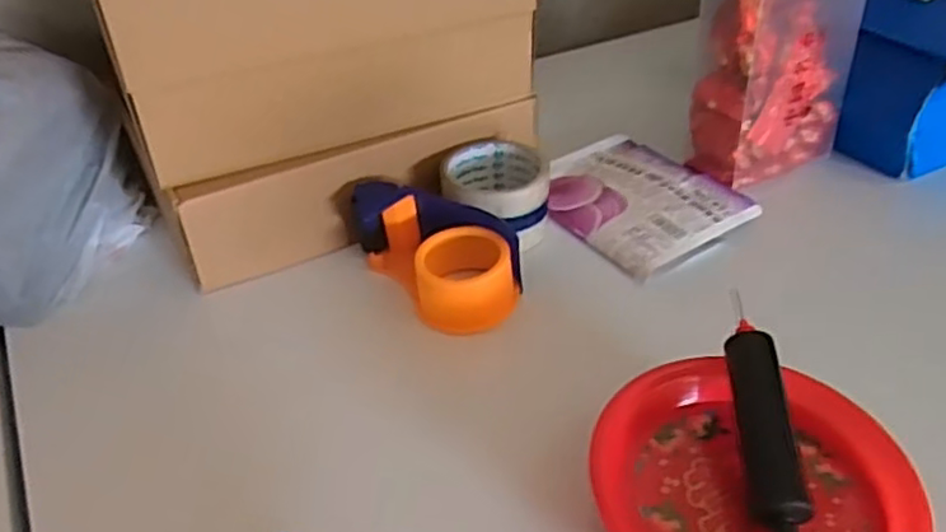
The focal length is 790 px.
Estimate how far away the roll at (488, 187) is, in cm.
66.3
